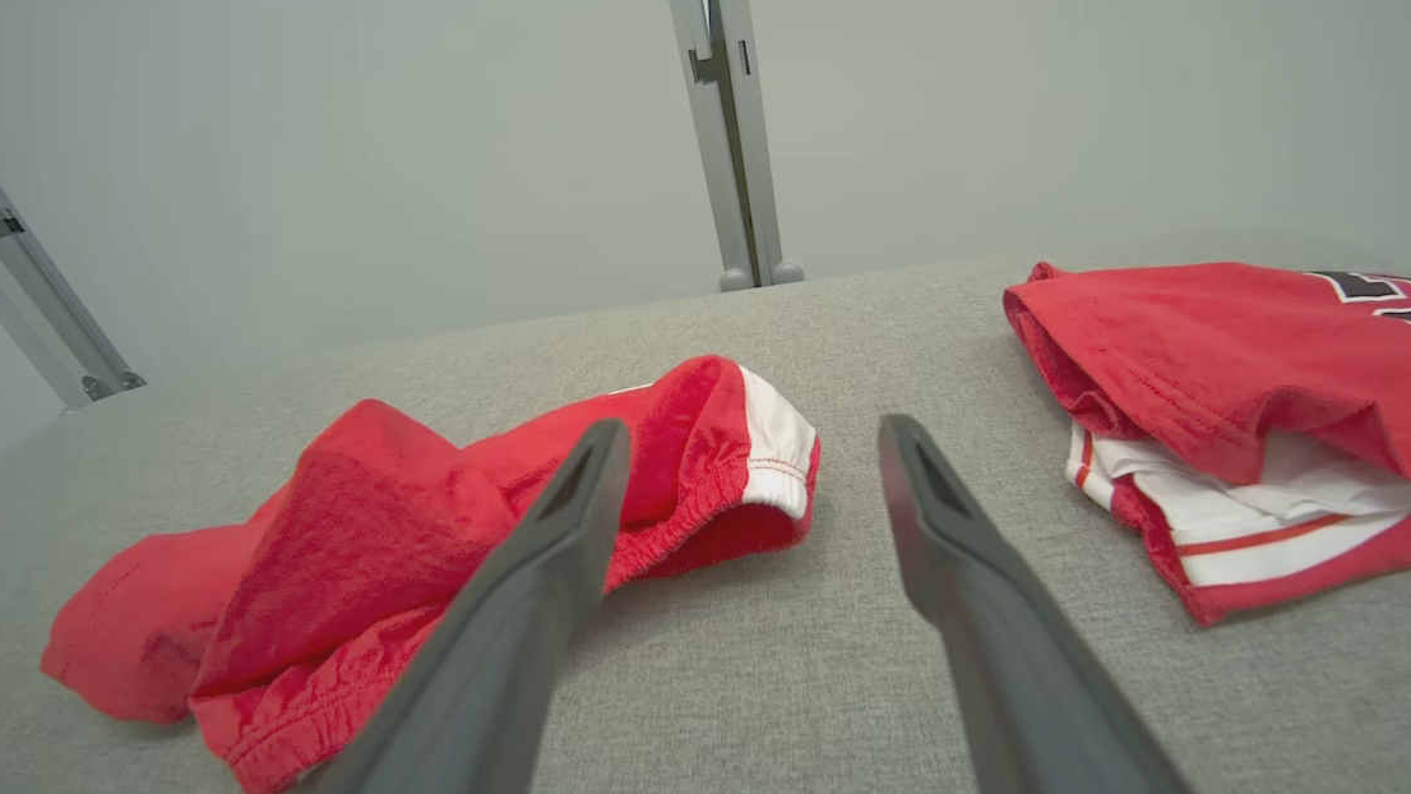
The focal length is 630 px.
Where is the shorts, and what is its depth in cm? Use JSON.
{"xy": [424, 541], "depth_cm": 20.7}
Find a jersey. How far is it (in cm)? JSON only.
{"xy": [1291, 374], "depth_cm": 19.3}
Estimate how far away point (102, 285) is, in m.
0.900
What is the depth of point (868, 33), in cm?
68.4
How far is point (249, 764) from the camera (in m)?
0.178
